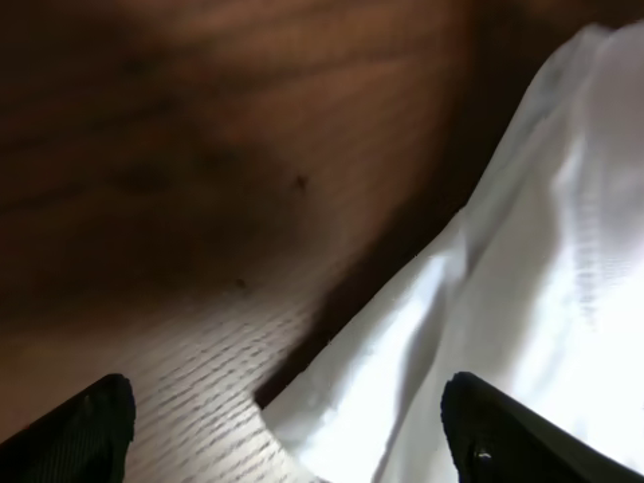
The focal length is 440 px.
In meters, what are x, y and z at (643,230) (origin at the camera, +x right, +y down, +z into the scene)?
(0.133, -0.005, 0.189)

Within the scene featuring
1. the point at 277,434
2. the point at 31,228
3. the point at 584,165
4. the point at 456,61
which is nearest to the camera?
the point at 31,228

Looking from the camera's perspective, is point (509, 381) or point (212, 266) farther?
point (509, 381)

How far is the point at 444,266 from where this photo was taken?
15.3cm

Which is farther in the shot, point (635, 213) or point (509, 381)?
point (635, 213)

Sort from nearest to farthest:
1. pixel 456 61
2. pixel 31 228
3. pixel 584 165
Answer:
pixel 31 228, pixel 456 61, pixel 584 165

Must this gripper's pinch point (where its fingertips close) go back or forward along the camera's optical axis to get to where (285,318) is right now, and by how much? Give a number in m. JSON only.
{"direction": "forward", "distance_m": 0.046}

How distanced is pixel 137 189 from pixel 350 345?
81mm

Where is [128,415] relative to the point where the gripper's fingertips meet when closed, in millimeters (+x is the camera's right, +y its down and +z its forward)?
(-35, 5, -2)

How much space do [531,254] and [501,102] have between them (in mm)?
57

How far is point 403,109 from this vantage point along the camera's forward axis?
0.151m

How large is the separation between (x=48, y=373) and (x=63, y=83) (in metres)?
0.080

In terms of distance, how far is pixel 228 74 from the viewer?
0.129m

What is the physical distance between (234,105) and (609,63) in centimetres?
15.0

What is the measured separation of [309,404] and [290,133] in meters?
0.085

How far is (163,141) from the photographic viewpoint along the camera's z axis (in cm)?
12.3

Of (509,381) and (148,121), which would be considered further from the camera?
(509,381)

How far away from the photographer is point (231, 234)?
0.132 metres

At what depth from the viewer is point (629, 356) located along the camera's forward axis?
0.186m

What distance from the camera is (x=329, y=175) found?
143 millimetres

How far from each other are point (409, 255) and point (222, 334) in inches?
2.75

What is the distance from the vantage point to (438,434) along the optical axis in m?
0.157

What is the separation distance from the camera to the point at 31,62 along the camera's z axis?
0.359 feet

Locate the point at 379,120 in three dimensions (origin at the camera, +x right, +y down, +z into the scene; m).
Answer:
(0.019, -0.041, 0.148)

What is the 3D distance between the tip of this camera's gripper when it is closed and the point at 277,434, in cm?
5.0

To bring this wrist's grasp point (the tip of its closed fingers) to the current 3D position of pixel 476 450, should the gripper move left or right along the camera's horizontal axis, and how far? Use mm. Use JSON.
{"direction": "right", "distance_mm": 37}

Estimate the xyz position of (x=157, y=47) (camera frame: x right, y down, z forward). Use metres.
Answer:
(-0.047, -0.055, 0.121)
